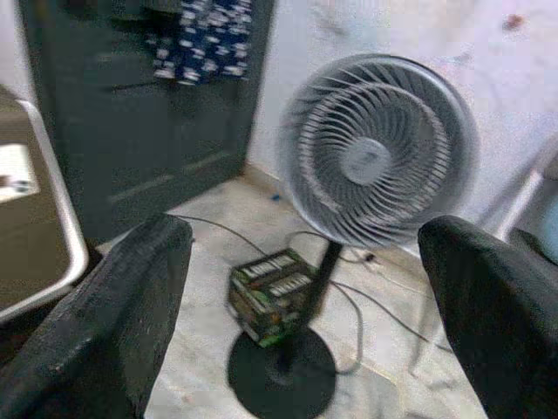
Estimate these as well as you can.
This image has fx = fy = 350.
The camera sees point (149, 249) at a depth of 75 mm.
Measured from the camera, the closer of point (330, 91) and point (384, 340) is point (330, 91).
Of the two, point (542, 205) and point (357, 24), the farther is point (357, 24).
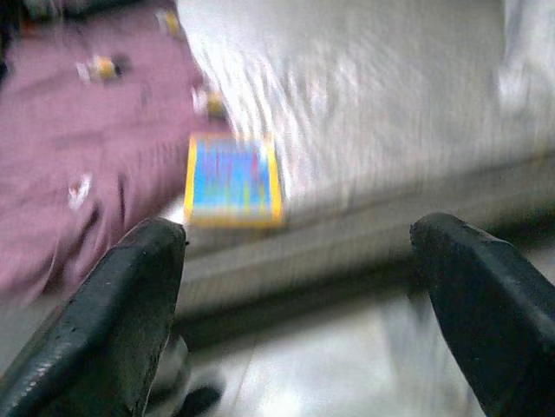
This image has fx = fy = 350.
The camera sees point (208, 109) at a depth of 746 mm.
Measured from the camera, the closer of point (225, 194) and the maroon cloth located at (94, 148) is point (225, 194).
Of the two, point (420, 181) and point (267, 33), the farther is point (267, 33).
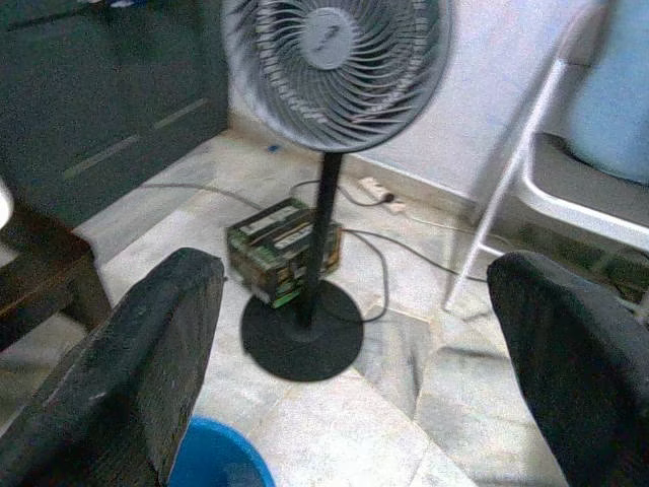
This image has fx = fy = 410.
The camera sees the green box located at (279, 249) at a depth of 921 mm.
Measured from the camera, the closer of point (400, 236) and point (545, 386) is point (545, 386).
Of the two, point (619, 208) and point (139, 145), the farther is point (139, 145).
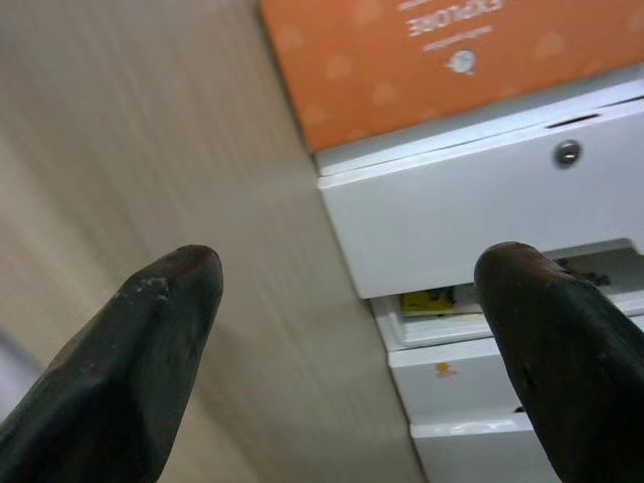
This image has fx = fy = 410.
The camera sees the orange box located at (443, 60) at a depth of 321 mm.
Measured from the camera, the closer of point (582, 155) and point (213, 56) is point (213, 56).
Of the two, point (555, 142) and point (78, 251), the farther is point (555, 142).
